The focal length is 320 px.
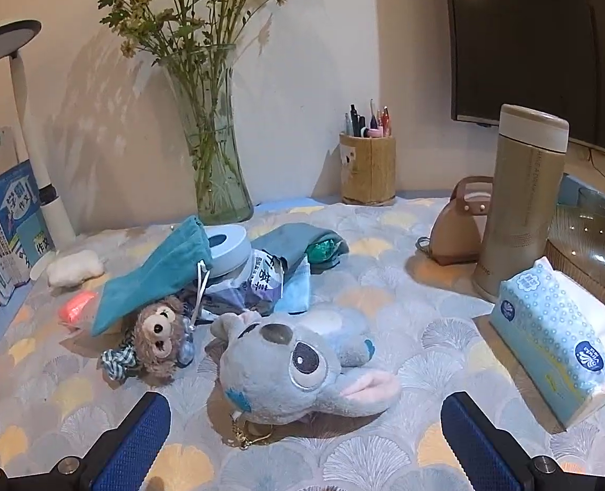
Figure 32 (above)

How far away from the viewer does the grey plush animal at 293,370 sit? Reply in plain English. That's 7.0 in.
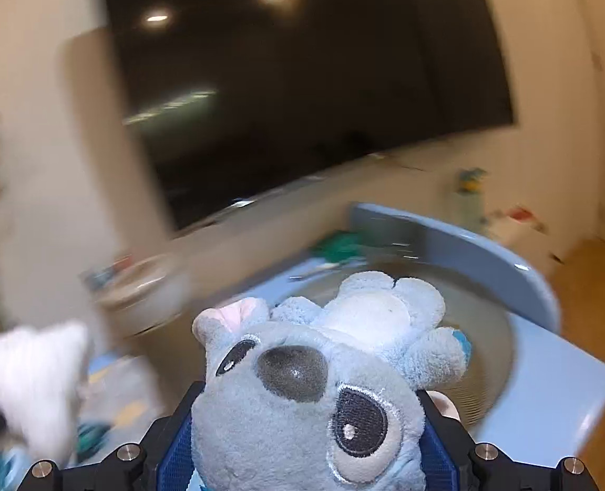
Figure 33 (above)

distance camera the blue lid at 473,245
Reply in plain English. 15.5 in.
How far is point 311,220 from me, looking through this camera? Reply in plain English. 26.2 in from the camera.
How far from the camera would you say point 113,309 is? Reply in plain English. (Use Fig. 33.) 8.3 in.
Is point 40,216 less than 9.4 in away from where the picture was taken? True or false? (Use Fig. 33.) false
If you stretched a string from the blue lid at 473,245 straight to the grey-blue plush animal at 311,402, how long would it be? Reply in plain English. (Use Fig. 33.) It comes to 15.4 in.
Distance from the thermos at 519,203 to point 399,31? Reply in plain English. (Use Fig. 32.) approx 15.9 in
